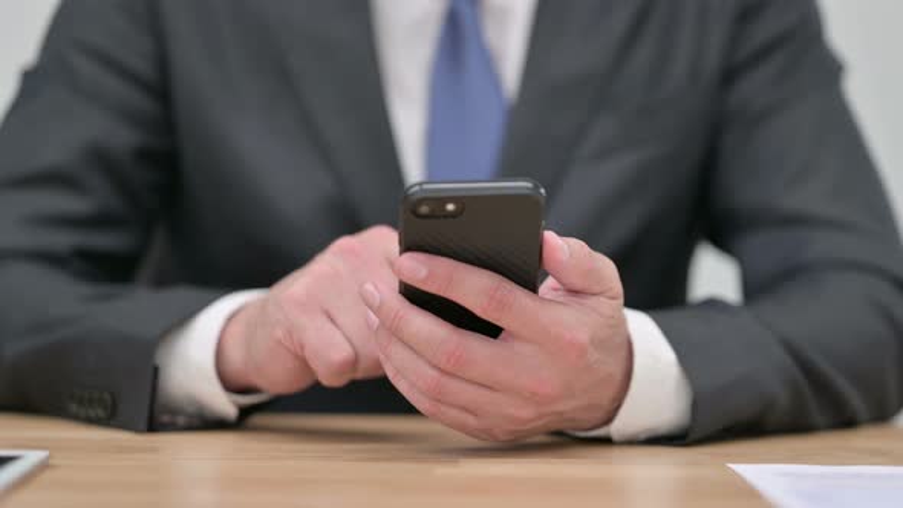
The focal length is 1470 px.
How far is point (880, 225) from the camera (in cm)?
102.9
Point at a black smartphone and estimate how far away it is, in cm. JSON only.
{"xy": [475, 236], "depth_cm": 69.1}
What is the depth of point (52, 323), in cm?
90.2
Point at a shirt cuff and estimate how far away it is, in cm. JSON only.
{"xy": [198, 369], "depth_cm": 85.5}
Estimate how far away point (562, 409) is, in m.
0.768
